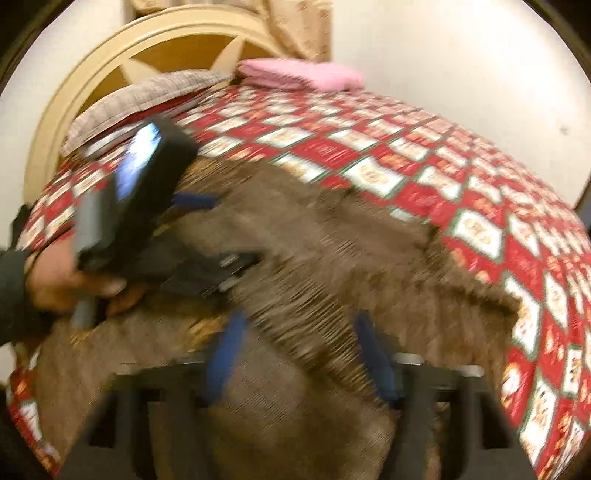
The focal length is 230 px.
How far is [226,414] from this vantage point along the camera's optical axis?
0.12 meters

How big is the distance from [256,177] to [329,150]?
15.2 cm

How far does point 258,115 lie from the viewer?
0.51 meters

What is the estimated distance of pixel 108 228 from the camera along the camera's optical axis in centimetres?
9.1

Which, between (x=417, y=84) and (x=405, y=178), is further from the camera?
(x=417, y=84)

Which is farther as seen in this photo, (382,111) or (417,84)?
(417,84)

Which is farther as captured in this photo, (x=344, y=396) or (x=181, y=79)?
(x=181, y=79)

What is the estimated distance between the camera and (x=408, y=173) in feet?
1.06

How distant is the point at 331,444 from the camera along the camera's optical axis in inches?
4.18

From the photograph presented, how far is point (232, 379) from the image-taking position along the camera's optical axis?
0.14m

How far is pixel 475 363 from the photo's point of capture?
0.13 meters

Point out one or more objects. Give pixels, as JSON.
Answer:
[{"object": "cream headboard", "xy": [111, 74]}]

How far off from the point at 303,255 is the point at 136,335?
0.17 m

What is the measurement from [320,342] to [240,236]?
12.4cm

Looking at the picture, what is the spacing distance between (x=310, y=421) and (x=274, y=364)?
0.05 metres

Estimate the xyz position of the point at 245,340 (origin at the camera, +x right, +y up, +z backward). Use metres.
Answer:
(-0.037, -0.063, -0.153)

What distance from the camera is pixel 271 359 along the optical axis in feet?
0.48

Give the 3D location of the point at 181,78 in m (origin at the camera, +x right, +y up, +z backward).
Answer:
(-0.354, 0.540, -0.470)
